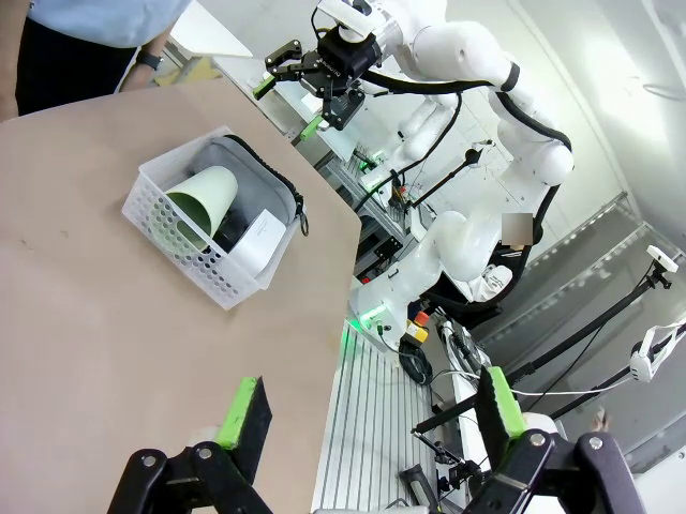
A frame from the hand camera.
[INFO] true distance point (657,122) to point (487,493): 306.0 centimeters
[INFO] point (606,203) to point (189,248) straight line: 392.8 centimeters
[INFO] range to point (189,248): 44.8 centimeters
